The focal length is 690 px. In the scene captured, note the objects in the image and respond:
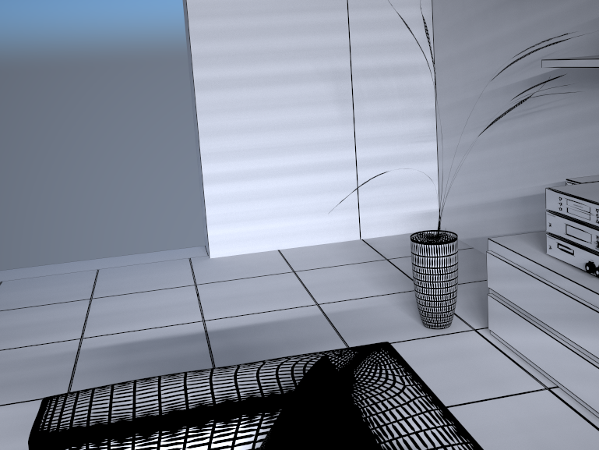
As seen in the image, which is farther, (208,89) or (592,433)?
(208,89)

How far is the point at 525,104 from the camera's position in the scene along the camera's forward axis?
3.64 meters

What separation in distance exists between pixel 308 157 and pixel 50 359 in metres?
2.16

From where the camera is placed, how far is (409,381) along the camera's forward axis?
5.31 feet

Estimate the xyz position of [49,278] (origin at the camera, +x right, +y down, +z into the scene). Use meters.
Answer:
(-1.62, 0.34, 4.49)

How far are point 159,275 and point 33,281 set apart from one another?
0.82 meters

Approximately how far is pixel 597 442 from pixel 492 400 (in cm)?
40

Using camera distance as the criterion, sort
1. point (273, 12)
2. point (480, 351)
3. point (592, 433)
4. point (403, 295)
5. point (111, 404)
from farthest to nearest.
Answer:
point (273, 12)
point (403, 295)
point (480, 351)
point (592, 433)
point (111, 404)

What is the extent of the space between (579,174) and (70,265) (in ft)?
10.8

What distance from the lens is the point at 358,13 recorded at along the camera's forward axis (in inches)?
178

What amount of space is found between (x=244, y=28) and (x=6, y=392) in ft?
8.50

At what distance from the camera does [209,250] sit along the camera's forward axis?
15.3 feet

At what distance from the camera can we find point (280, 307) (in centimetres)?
369

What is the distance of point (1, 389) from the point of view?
2.98 m

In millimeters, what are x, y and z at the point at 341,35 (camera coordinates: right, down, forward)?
(283, -1272, 4527)

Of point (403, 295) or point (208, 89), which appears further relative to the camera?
point (208, 89)

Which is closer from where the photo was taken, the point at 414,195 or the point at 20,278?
the point at 20,278

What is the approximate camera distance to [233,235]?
468cm

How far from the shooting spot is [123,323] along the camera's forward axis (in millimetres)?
3625

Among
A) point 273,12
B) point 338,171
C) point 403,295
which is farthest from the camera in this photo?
point 338,171

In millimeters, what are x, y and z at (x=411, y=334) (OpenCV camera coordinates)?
(521, 502, 3240)

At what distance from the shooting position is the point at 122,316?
3727 mm

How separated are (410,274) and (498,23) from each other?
4.99 feet
